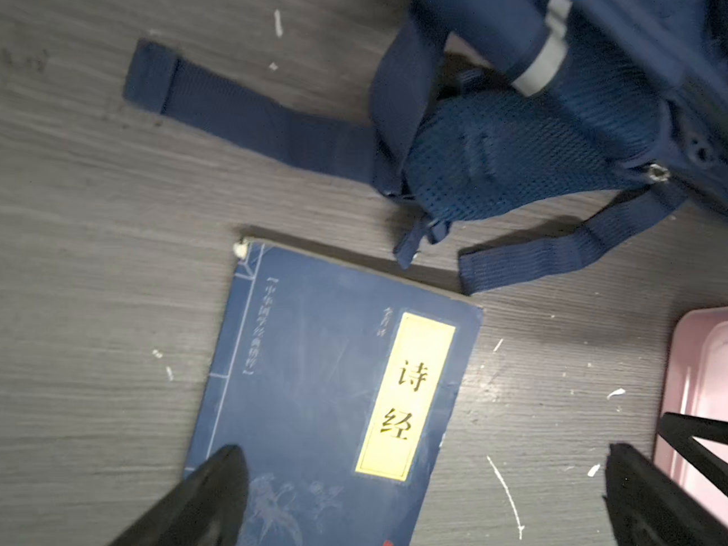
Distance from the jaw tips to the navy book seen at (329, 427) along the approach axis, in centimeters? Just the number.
7.5
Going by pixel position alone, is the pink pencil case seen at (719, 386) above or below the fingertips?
Above
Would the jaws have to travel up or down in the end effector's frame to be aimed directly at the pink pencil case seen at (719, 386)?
down
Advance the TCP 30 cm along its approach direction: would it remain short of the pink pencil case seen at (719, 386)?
Nope
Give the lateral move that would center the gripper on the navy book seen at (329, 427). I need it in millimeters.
left: 45
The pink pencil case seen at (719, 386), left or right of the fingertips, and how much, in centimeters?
right: 21.3
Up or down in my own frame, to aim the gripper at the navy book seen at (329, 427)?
down
